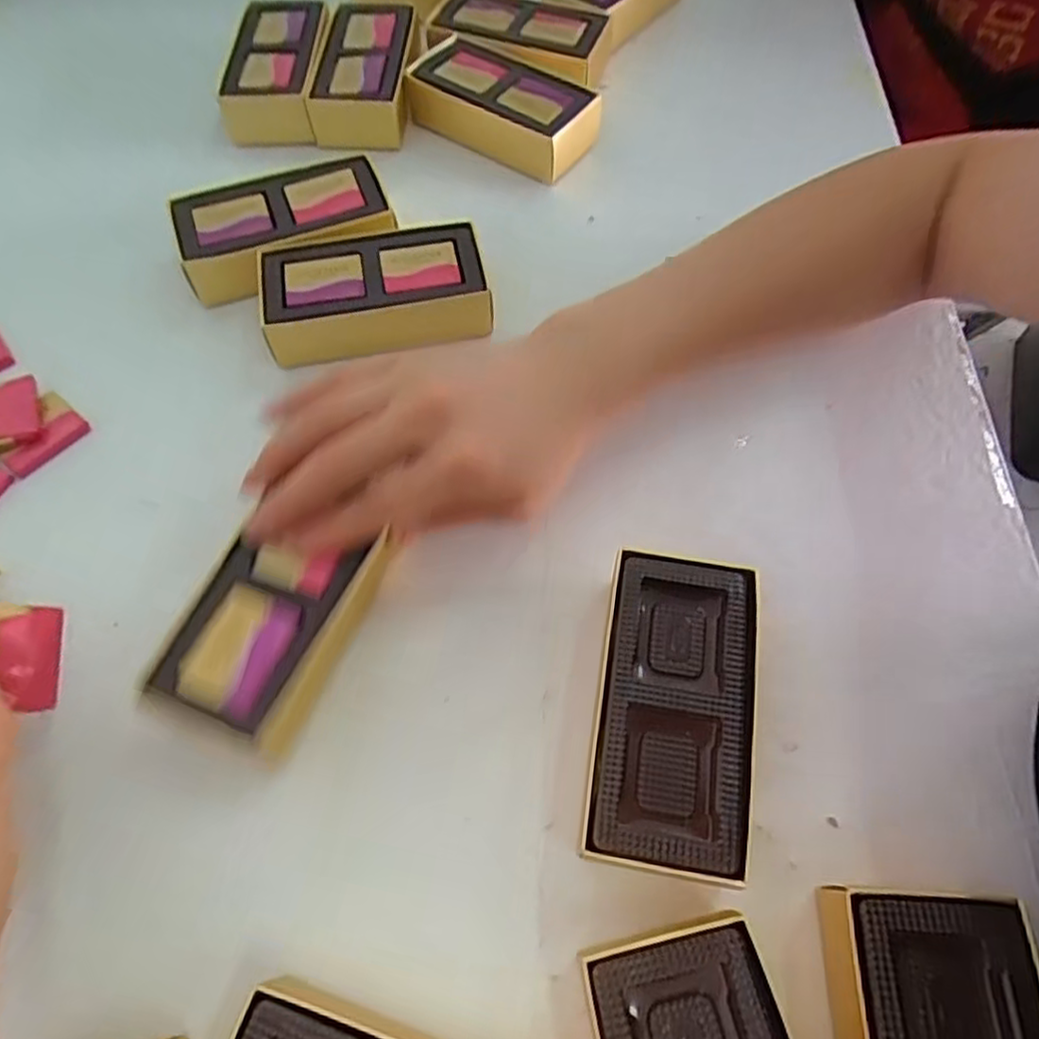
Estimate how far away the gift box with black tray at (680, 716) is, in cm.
26.5
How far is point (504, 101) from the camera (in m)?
0.42
